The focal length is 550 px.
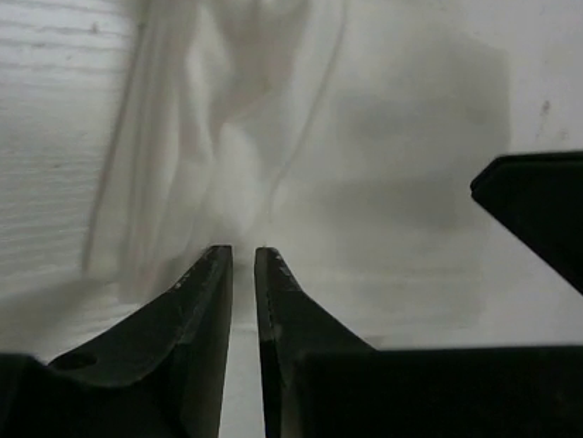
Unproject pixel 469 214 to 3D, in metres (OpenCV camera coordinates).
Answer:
(0.086, -0.003, 0.273)

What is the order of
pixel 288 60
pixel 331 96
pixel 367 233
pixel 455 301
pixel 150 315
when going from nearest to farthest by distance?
1. pixel 150 315
2. pixel 288 60
3. pixel 331 96
4. pixel 367 233
5. pixel 455 301

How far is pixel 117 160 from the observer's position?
145 mm

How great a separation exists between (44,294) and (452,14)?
205mm

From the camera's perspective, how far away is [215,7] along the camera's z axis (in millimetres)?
151

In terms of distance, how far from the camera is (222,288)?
0.133 meters

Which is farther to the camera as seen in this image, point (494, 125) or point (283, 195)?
point (494, 125)

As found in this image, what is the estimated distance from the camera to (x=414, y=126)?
0.762ft

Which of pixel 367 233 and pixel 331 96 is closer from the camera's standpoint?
pixel 331 96

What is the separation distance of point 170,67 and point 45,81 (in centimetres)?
3.3

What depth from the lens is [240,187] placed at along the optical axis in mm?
167

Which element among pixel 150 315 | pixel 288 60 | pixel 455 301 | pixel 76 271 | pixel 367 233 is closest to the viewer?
pixel 150 315

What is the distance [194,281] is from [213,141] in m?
0.056

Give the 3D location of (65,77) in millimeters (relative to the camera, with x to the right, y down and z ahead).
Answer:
(-56, -35, 133)

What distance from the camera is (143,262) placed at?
15.1 cm

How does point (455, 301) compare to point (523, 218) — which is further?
point (455, 301)

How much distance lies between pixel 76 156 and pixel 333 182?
97mm

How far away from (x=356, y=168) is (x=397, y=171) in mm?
25

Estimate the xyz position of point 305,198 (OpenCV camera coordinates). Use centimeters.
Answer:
(0.5, -0.7, 19.5)

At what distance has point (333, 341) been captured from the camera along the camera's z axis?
3.31 inches

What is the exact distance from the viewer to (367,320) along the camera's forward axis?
230 mm

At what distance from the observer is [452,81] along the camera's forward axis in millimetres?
249

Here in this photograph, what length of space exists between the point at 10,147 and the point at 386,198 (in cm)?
14.5
